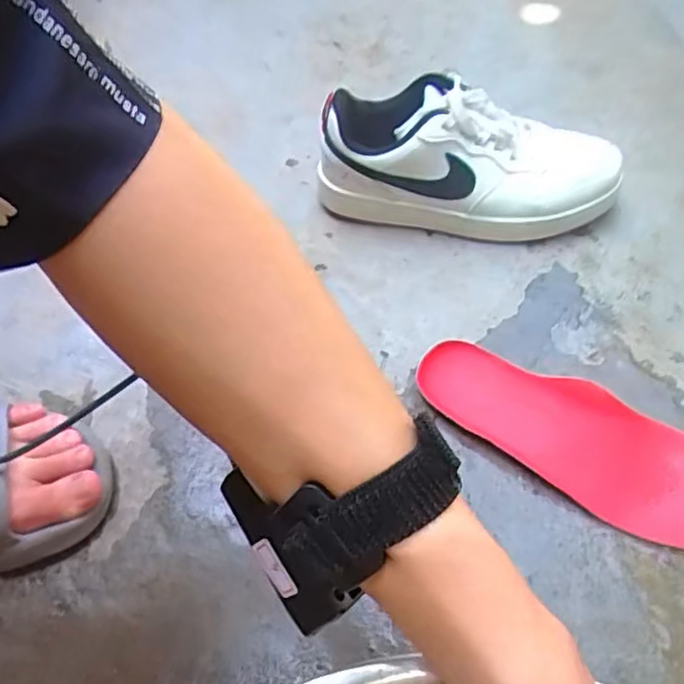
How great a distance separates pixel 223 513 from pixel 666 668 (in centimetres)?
29.3

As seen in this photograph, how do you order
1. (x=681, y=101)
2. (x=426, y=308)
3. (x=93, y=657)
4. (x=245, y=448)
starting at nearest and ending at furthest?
1. (x=245, y=448)
2. (x=93, y=657)
3. (x=426, y=308)
4. (x=681, y=101)

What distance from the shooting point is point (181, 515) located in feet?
1.491

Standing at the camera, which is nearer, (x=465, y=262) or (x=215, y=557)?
(x=215, y=557)

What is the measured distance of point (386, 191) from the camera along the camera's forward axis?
22.12 inches

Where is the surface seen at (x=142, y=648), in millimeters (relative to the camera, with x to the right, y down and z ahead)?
(-125, 192, 404)

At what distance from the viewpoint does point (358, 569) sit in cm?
20.6

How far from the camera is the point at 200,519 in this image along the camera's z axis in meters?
0.452

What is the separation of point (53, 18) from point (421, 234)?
0.452m

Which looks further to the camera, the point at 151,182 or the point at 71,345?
the point at 71,345

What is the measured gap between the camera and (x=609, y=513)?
0.431m

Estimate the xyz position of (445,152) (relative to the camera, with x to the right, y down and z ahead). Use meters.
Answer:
(0.086, -0.158, 0.537)

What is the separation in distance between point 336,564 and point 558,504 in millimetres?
278

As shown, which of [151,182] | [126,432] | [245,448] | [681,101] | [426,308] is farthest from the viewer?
[681,101]

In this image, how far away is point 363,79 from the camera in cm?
76.8

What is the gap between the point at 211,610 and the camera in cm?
41.6

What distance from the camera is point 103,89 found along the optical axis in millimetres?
184

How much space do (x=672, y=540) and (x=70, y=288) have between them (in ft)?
1.291

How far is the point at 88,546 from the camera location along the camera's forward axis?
0.446 m

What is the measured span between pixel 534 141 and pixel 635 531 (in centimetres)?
32.6

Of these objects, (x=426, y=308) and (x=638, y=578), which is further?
(x=426, y=308)

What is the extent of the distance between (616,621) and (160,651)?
281 millimetres

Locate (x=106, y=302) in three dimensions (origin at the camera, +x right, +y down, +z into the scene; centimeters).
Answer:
(-7.5, -1.3, 20.5)
